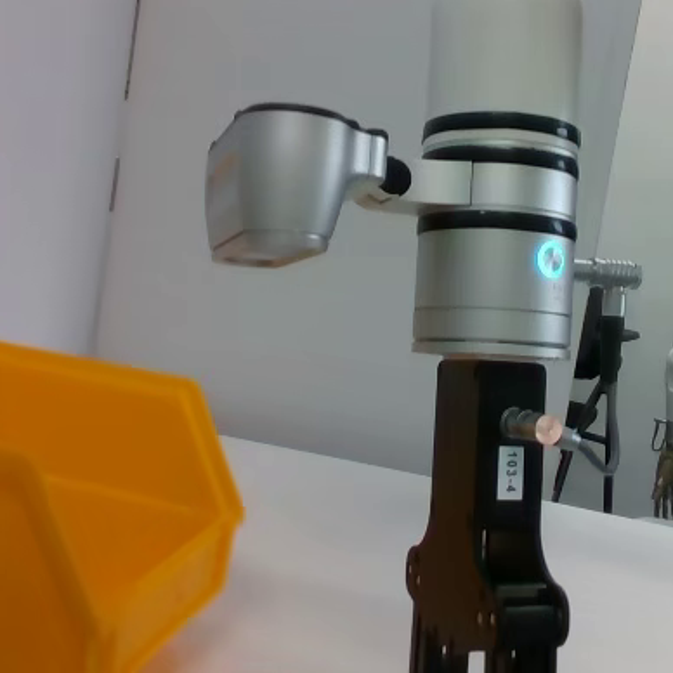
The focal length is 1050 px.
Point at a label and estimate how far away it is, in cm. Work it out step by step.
Position in the image: (509, 481)
Opposite edges: (509, 446), (509, 500)
Size in the image = 500 - 446 = 54 px
True size: about 2.0 cm
Distance from the camera = focal length * true size / size in the image = 1050 * 2.0 / 54 = 38.9 cm
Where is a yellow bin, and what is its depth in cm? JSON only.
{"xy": [73, 491], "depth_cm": 52.1}
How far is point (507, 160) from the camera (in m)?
0.409
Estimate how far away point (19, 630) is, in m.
0.394
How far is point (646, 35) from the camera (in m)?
2.735
